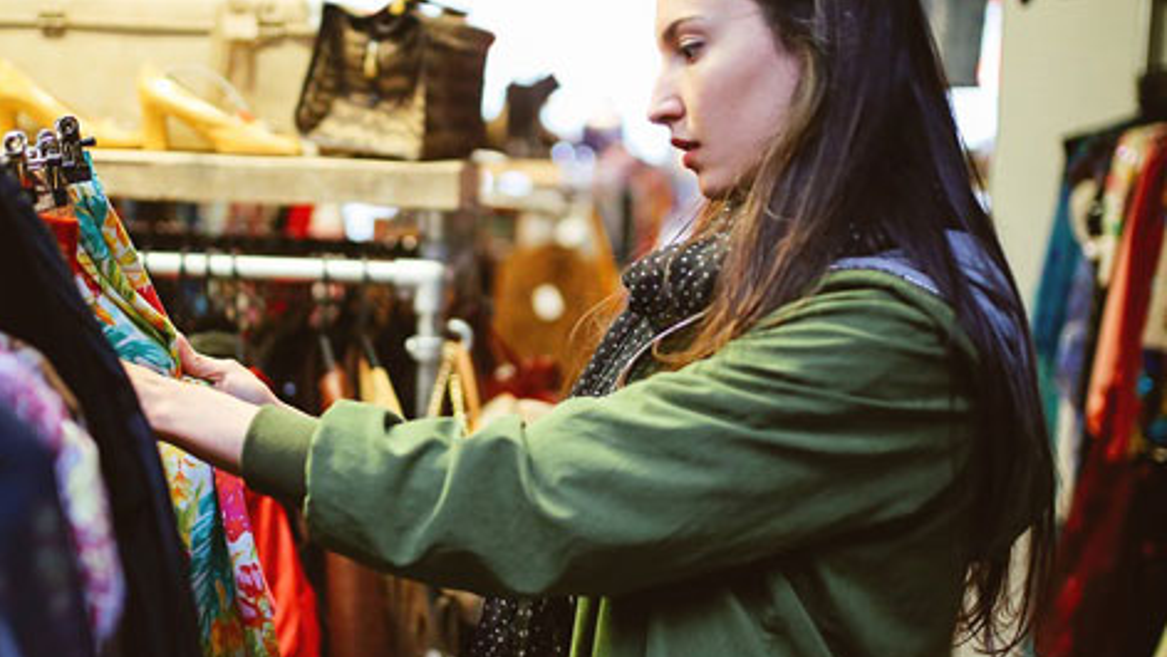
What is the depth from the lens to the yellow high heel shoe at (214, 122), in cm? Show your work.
Edges: (141, 132), (302, 143)
Actual span across the line of sight ≈ 24.8 cm
Apparent span = sqrt((302 - 141)^2 + (143 - 132)^2) = 161 px
Focal length ≈ 1340 px
Distance from the camera = focal length * actual span / apparent span = 1340 * 24.8 / 161 = 206.4 cm
